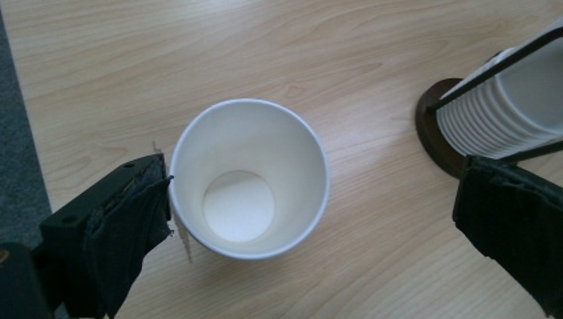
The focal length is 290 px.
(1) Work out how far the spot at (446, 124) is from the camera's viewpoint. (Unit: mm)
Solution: about 256 mm
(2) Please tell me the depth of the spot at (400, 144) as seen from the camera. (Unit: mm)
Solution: about 265 mm
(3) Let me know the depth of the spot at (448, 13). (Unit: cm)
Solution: about 34.2 cm
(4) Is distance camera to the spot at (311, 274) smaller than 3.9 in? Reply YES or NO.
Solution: NO
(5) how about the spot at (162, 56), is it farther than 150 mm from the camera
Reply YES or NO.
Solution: YES
